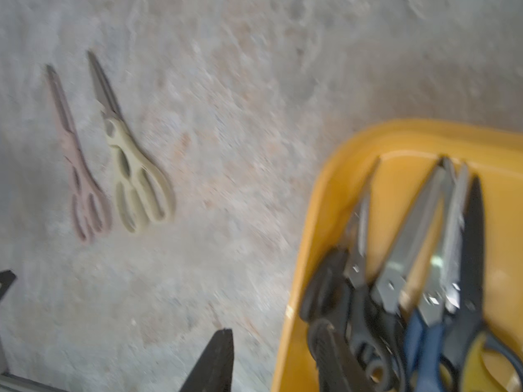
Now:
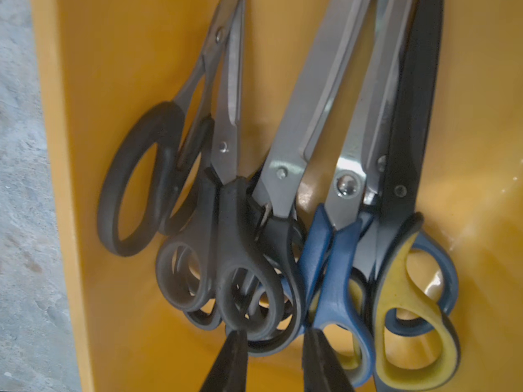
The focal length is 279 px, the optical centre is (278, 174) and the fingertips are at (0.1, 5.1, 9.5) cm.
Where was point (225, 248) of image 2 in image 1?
[355, 327]
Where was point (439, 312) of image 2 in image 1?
out of view
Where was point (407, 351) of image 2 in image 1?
out of view
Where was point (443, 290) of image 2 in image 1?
[522, 389]
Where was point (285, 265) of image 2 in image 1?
[393, 346]
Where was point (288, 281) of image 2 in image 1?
[395, 358]
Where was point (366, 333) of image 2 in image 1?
out of view
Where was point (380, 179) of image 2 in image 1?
[456, 296]
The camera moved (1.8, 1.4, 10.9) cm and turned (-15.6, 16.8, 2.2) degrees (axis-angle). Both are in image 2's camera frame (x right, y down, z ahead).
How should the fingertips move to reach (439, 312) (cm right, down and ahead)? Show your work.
Same point in image 1: out of view, so can't triangulate
Depth by eye ≈ 12.2 cm
Right of the camera ≈ 7.0 cm
Down from the camera ≈ 5.6 cm
Offset = (right, down, depth) - fingertips = (7.0, 5.6, 12.2) - (0.1, 5.1, 9.5) = (6.9, 0.5, 2.7) cm
Is that point where the fingertips would close? no
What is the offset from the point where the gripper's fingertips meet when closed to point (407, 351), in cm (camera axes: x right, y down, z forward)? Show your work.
Same point in image 1: out of view, so can't triangulate
Depth by eye ≈ 15.2 cm
Right of the camera ≈ 7.0 cm
Down from the camera ≈ 9.0 cm
Offset = (right, down, depth) - fingertips = (7.0, 9.0, 15.2) - (0.1, 5.1, 9.5) = (6.9, 3.9, 5.7) cm
Is that point where the fingertips would close? no
